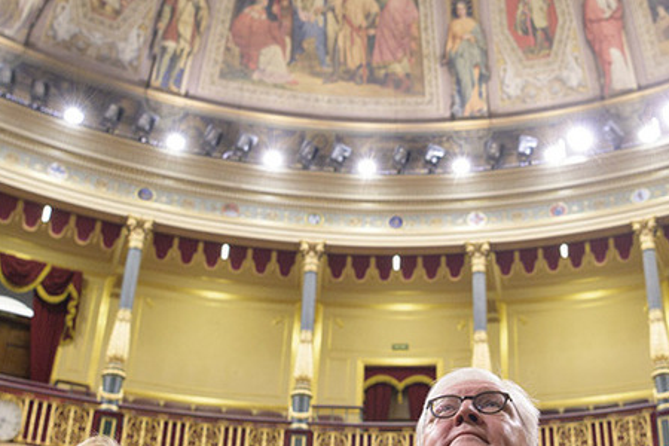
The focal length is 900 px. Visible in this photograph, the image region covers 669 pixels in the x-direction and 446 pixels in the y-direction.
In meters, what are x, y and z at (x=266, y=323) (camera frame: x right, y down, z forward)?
(-1.06, 1.63, 14.69)

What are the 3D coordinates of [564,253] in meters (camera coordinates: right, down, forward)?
(3.44, 0.45, 13.16)

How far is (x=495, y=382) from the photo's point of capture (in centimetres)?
205

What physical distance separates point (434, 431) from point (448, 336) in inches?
498

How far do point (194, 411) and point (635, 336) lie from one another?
22.1 ft

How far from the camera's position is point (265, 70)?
14844 mm

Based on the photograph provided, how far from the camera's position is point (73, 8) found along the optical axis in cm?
1410

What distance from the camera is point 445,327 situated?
573 inches

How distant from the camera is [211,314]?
48.0 ft

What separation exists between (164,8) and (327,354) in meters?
5.94

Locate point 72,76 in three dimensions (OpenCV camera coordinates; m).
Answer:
(-3.72, -2.08, 13.90)

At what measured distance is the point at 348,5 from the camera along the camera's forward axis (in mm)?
15160

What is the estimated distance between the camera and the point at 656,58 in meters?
13.7

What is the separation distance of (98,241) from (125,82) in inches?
95.6

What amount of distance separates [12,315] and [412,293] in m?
5.98

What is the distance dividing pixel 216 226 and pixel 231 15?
3656 millimetres

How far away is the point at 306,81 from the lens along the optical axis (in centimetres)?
1490

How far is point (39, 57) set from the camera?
13719mm
